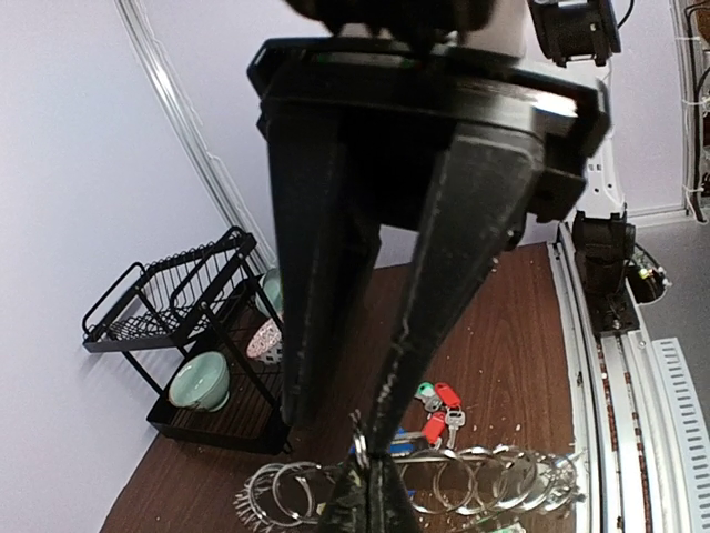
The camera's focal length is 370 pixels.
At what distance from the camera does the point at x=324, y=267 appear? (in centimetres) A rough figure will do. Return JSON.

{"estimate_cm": 8}

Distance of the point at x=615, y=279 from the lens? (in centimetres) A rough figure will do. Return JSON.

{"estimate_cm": 45}

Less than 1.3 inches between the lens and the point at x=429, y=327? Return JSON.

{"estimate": false}

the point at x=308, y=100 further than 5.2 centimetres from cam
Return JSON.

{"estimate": true}

